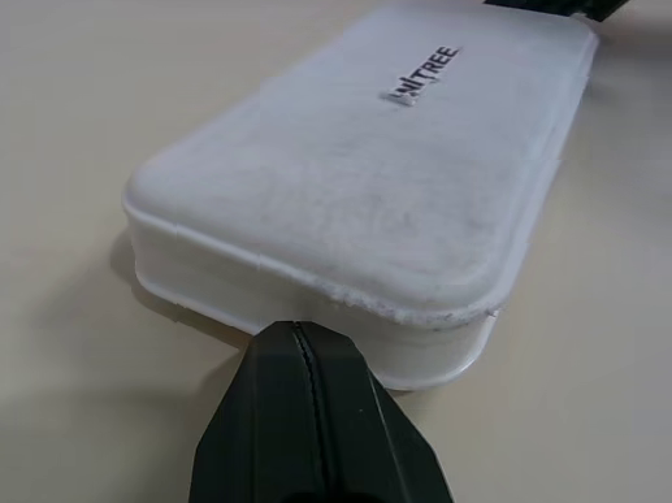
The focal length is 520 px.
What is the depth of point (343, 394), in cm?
6.7
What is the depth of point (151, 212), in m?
0.10
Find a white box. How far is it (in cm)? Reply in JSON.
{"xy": [361, 200], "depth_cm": 10.3}
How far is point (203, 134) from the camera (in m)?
0.12
